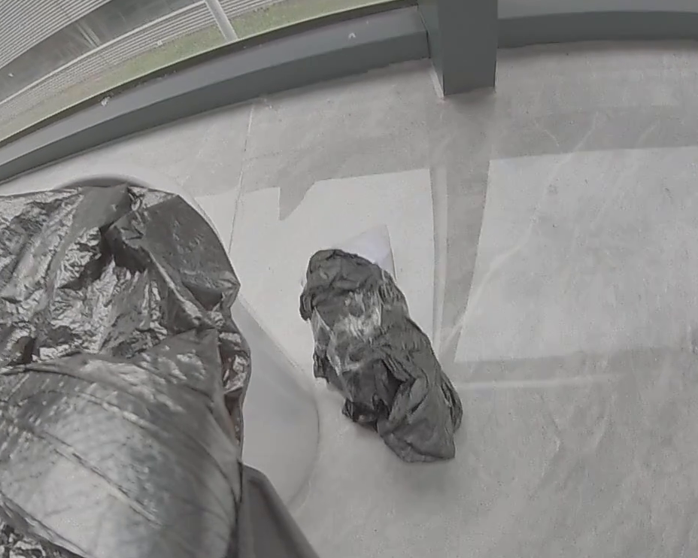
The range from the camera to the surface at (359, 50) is 468 millimeters.
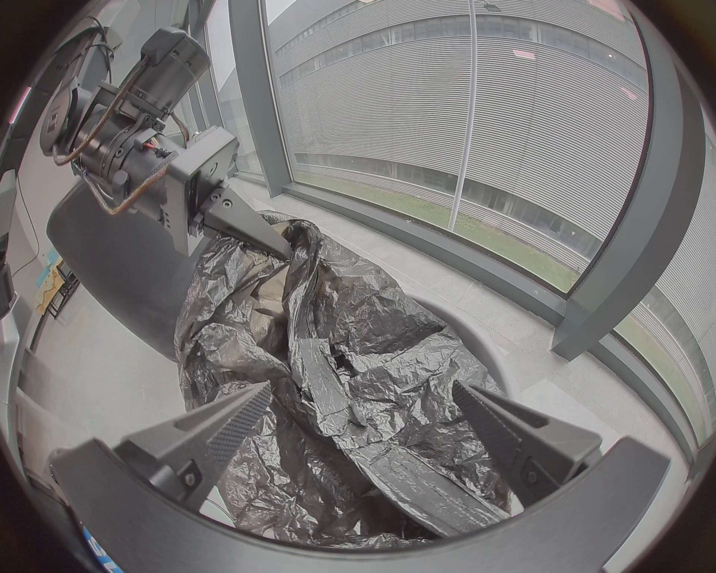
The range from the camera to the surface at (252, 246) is 132 millimeters.
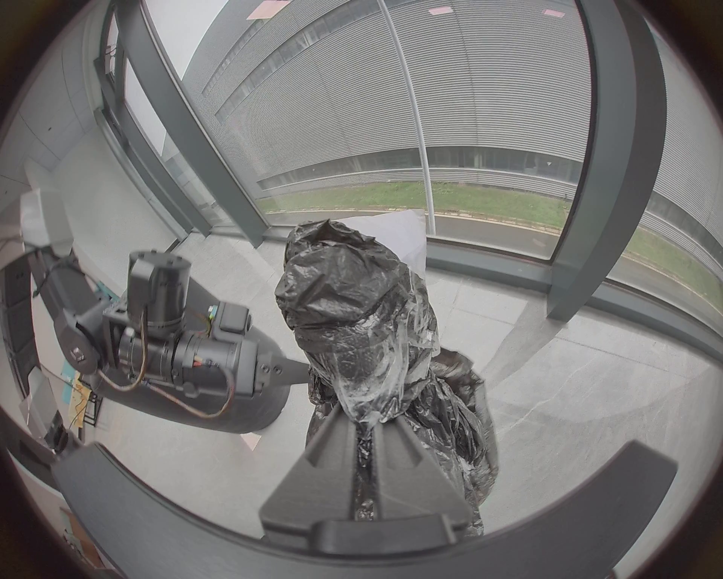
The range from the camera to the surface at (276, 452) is 401 millimeters.
